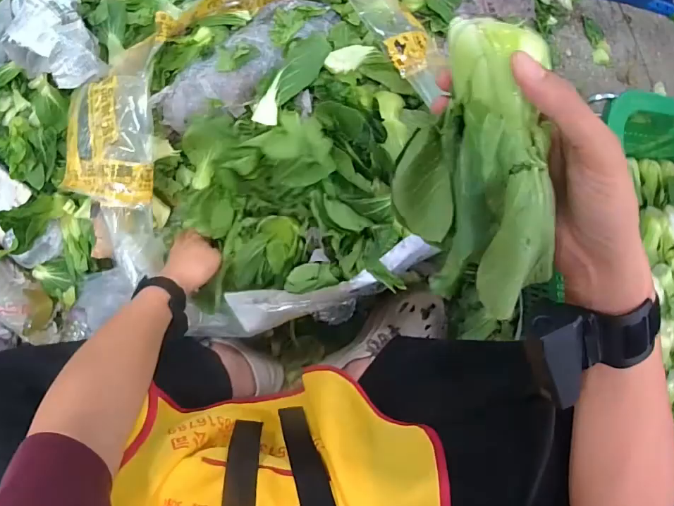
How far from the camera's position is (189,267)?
53.0cm

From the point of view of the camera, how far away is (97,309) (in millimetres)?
547

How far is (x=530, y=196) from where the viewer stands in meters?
0.191

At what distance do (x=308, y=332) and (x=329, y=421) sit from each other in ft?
0.974

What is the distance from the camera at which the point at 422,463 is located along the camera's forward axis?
0.364m

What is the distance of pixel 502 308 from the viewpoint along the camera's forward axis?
0.713 ft

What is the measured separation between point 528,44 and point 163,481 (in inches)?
17.47

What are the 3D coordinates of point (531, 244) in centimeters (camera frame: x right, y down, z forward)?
(9.8, -0.7, 20.2)

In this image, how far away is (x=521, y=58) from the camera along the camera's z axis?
0.179 meters

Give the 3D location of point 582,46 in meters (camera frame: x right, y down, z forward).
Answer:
(0.575, -0.468, 0.785)

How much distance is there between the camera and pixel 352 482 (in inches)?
13.95

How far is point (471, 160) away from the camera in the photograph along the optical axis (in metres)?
0.210

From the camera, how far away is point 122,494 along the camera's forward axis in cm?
32.6

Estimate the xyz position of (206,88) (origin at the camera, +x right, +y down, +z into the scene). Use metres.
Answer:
(-0.166, -0.230, 0.549)
